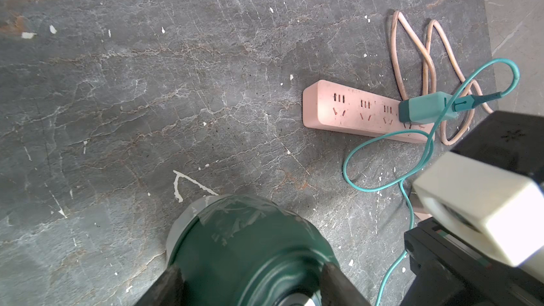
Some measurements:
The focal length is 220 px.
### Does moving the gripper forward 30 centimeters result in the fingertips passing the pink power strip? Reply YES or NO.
YES

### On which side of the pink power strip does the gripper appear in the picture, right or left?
left

